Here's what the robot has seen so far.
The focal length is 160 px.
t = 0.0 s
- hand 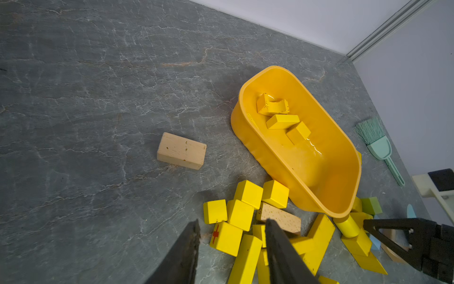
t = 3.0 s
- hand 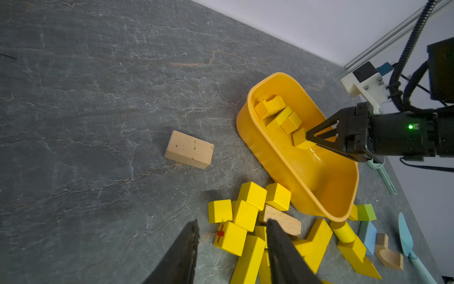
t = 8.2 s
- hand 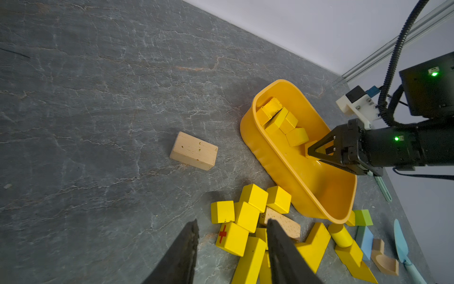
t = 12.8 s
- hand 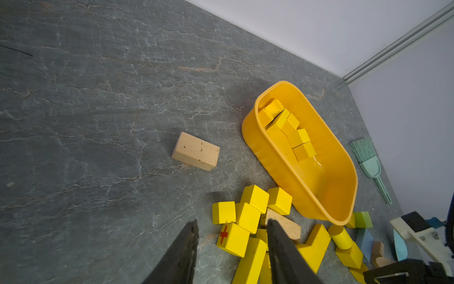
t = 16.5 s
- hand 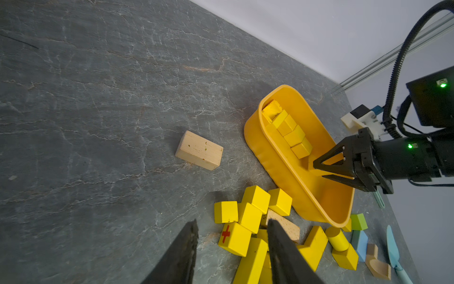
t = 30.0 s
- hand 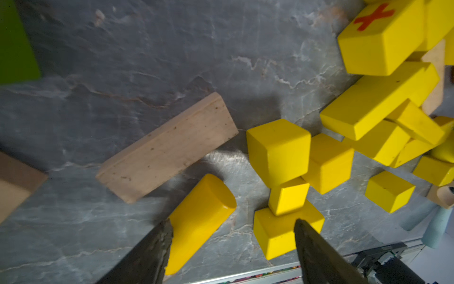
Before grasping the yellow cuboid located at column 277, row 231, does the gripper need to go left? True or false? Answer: False.
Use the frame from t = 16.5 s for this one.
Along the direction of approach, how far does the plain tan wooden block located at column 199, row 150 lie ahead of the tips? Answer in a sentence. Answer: Along the gripper's pointing direction, the plain tan wooden block located at column 199, row 150 lies ahead of the fingertips by 12.7 centimetres.
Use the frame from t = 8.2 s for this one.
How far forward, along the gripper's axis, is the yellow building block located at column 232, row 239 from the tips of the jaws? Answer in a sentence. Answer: Measured along the approach axis, the fingertips are short of the yellow building block located at column 232, row 239 by 6.4 centimetres.
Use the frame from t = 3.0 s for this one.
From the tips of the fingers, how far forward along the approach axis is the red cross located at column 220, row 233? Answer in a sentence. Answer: Along the tool axis, the red cross located at column 220, row 233 sits beyond the tool tip by 7.0 centimetres.
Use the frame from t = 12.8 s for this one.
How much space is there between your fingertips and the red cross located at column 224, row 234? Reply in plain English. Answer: Straight-line range from the fingertips to the red cross located at column 224, row 234: 13.3 centimetres.
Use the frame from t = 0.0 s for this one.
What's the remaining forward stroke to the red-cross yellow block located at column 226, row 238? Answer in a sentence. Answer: The forward distance from the fingertips along the gripper's axis to the red-cross yellow block located at column 226, row 238 is 6.0 centimetres.
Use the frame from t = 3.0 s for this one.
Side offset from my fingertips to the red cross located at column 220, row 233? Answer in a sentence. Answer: The horizontal offset in the image from the tool tip to the red cross located at column 220, row 233 is 1.1 centimetres left.
